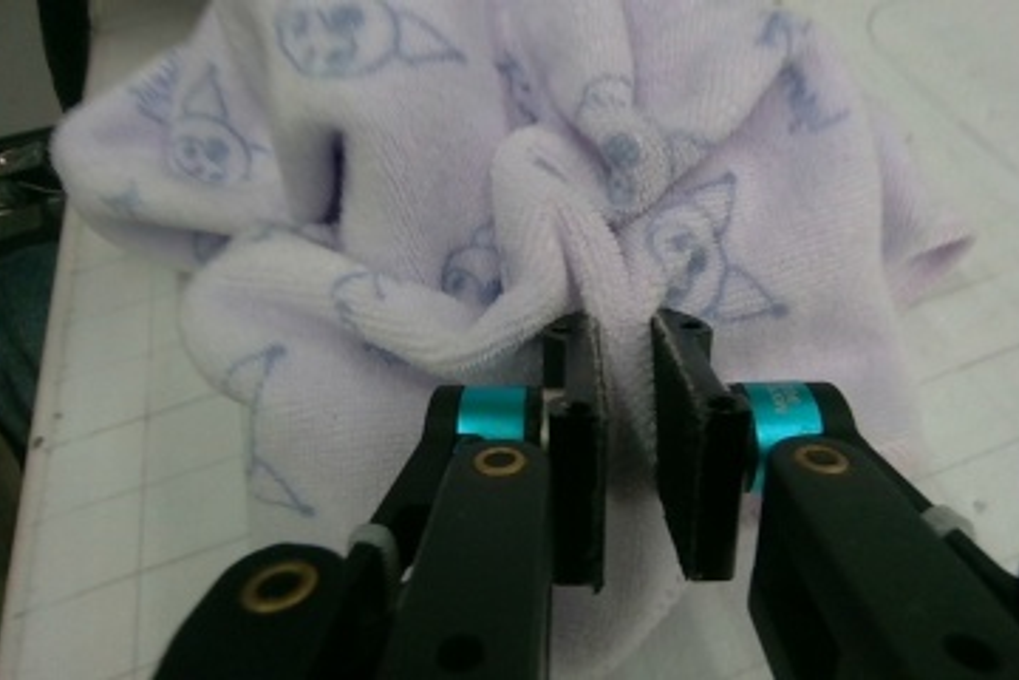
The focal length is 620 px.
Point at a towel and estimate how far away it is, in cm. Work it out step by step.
Pixel: (423, 174)
Edge pixels: (246, 451), (830, 46)
Span in pixels = √((830 − 246)² + (451 − 46)²) = 711 px
Physical span ≈ 14.0 cm
Distance = focal length × physical span / span in pixels = 620 × 14.0 / 711 = 12.2 cm
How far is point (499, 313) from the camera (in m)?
0.108
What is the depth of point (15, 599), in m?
0.126
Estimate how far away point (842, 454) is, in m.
0.071
